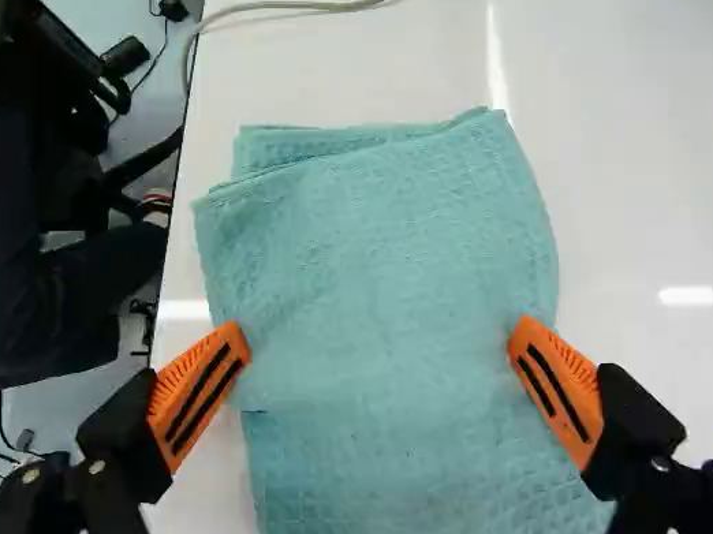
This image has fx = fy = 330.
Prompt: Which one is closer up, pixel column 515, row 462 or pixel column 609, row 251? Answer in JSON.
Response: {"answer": "pixel column 515, row 462"}

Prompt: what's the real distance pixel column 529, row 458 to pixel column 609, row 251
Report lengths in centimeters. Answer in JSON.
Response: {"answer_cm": 12.3}

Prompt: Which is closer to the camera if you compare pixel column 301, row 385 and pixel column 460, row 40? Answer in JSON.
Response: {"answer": "pixel column 301, row 385"}

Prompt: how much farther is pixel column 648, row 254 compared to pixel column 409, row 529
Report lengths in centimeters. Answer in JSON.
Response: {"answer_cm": 3.6}

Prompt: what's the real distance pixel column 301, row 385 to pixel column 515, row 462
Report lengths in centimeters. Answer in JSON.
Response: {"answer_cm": 10.4}

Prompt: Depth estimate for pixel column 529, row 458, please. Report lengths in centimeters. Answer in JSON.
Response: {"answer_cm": 14.4}

